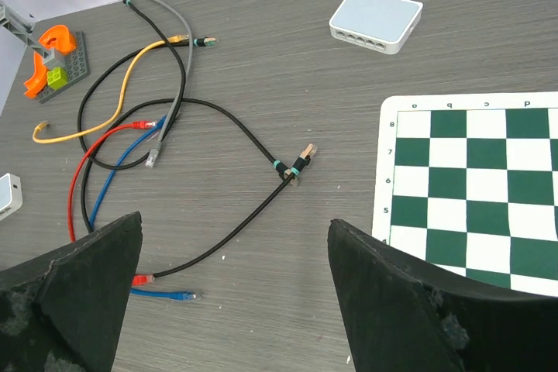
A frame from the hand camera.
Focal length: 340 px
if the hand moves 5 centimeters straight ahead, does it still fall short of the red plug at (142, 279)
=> Yep.
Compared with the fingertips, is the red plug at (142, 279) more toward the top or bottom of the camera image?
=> Bottom.
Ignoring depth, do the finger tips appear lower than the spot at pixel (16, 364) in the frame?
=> Nope.
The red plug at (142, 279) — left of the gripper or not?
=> Yep.
